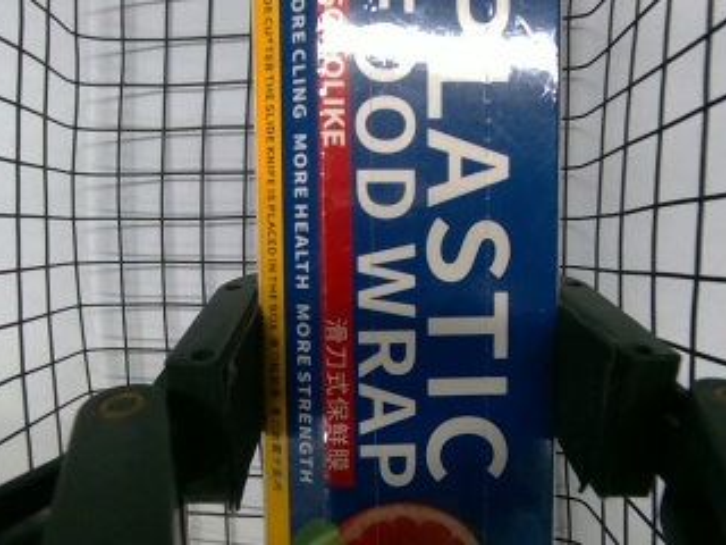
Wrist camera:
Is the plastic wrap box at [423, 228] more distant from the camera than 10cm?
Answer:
no
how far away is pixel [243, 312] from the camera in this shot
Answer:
7.3cm
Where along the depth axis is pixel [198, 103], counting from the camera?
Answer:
14.2cm
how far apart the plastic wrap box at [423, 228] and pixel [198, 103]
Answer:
9.8cm
